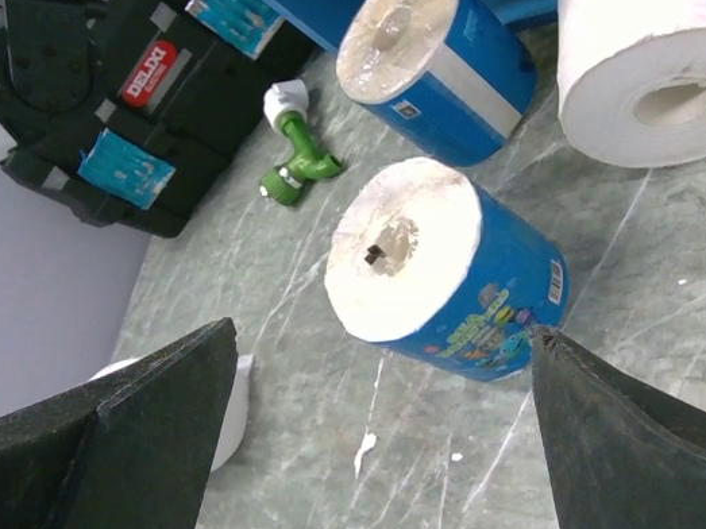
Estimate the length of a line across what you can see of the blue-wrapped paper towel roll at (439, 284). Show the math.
True span ≈ 9.5 cm
Edges: (391, 349), (500, 205)
Apparent span = sqrt((500 - 391)^2 + (349 - 205)^2) = 181 px
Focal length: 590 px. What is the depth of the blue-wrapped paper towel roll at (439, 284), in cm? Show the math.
Distance = focal length * true span / apparent span = 590 * 9.5 / 181 = 31.0 cm
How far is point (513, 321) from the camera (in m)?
0.325
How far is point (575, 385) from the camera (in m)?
0.107
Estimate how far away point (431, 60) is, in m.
0.364
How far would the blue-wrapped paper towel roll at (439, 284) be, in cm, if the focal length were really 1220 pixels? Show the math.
Distance = focal length * true span / apparent span = 1220 * 9.5 / 181 = 64.0 cm
